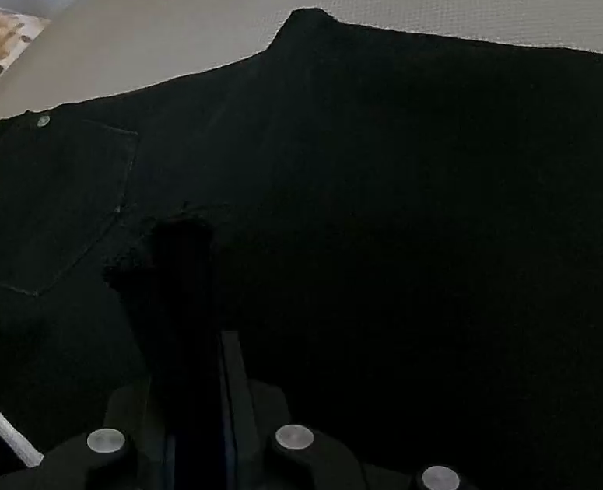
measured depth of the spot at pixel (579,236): 0.130 metres
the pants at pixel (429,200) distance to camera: 0.156 metres
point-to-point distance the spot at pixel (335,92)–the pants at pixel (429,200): 0.068 metres
